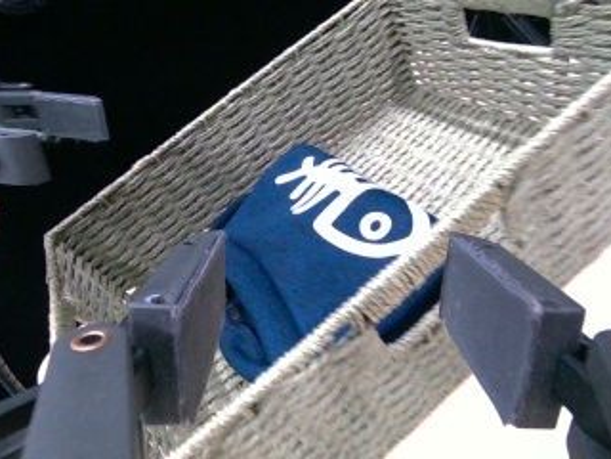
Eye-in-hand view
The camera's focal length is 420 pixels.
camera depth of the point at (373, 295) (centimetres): 17.0
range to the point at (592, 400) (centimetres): 6.4
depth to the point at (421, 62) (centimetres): 42.3
